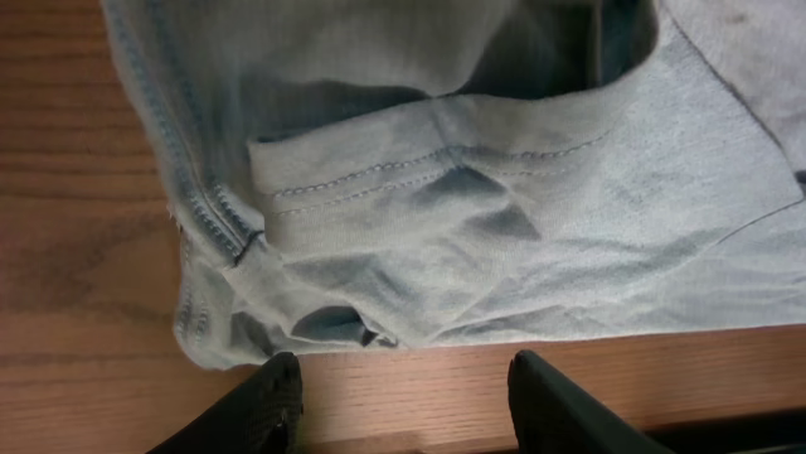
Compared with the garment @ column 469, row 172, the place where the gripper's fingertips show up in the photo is lower.
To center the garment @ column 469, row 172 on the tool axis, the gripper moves 2.3 centimetres to the right and 2.7 centimetres up.
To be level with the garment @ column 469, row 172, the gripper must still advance 6.6 centimetres.
